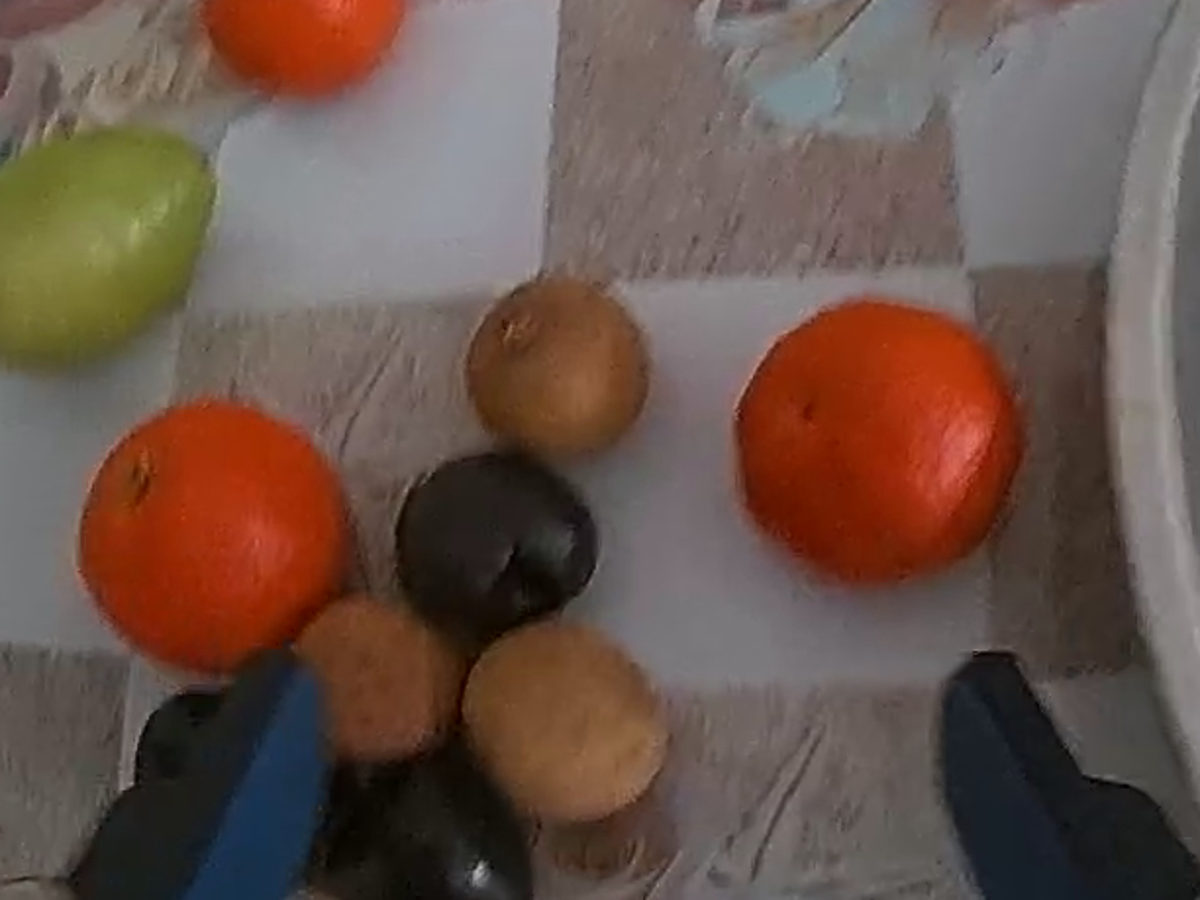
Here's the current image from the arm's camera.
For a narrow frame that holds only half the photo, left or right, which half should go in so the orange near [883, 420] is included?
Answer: right
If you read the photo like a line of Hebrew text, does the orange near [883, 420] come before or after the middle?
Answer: before
